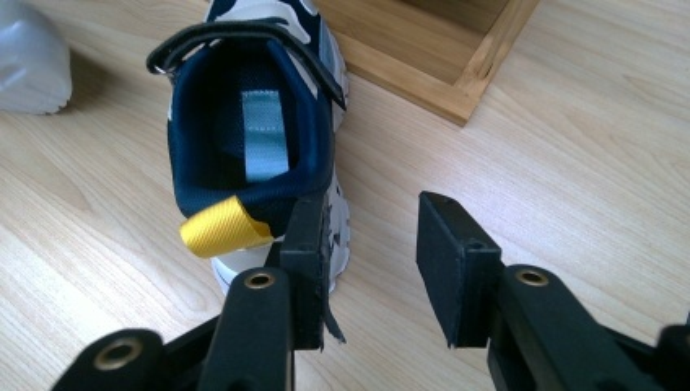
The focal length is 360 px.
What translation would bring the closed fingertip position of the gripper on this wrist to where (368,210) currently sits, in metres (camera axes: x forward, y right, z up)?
(0.113, 0.007, -0.003)

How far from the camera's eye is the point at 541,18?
0.917 ft

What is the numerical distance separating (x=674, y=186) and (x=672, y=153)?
0.024 meters

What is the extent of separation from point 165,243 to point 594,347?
0.740 feet

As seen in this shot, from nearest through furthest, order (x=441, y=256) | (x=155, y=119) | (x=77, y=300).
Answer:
(x=441, y=256) < (x=77, y=300) < (x=155, y=119)

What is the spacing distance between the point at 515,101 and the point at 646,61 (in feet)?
0.358

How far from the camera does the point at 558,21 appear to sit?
27.8cm

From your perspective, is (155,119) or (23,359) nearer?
(23,359)

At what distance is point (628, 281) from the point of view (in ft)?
0.673

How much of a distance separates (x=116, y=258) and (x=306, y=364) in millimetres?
134

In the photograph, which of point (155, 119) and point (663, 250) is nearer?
point (663, 250)

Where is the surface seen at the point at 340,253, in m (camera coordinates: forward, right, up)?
(0.205, -0.002, -0.034)

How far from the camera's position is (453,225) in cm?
8.3

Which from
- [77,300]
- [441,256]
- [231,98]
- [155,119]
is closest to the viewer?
[441,256]

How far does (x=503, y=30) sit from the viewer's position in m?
0.211

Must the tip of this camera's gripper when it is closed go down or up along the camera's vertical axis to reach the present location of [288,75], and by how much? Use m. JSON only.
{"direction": "up", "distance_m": 0.058}

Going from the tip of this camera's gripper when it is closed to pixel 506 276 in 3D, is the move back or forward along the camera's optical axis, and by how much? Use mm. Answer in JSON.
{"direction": "back", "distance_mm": 43}

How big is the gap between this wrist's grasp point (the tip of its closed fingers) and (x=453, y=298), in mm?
41

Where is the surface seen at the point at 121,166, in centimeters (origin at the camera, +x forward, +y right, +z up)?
(24.1, -15.3, 1.9)

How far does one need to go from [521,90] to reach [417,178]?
0.348 ft

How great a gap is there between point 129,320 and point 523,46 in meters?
0.329

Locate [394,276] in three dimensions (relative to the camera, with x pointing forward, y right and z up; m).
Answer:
(0.210, 0.030, -0.048)

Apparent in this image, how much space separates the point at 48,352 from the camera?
199mm

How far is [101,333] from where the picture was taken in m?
0.202

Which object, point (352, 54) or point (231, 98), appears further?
point (352, 54)

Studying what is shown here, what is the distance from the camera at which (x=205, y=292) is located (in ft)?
0.687

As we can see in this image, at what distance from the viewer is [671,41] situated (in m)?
0.267
